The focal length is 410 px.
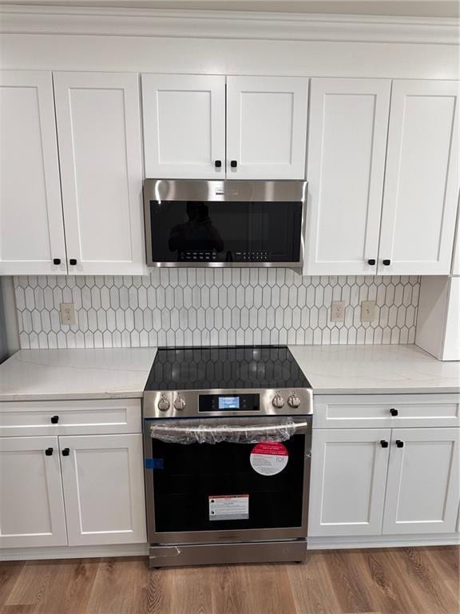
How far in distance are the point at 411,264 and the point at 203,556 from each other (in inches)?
67.0

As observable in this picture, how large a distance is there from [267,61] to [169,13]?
443mm

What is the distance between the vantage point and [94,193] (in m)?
1.87

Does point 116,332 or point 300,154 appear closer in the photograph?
point 300,154

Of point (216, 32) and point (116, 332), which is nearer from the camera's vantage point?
point (216, 32)

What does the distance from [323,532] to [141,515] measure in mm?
861

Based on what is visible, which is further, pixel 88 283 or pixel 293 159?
pixel 88 283

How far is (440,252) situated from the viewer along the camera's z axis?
201cm

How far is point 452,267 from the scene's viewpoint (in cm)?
203

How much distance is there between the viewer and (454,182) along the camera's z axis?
6.35 feet

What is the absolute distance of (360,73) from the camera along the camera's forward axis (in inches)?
71.5

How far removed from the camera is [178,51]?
176cm

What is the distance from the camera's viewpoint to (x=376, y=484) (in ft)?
6.29

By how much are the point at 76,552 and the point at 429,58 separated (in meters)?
2.80

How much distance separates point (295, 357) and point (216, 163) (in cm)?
105

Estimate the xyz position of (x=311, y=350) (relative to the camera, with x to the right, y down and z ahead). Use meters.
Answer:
(0.45, 0.24, 2.29)

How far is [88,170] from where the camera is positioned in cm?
184

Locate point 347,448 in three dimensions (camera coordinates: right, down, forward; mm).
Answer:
(538, 647, 1883)

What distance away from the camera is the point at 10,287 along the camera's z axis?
2211 millimetres

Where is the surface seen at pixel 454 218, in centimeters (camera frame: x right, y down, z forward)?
(107, -42, 197)

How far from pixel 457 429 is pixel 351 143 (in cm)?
139
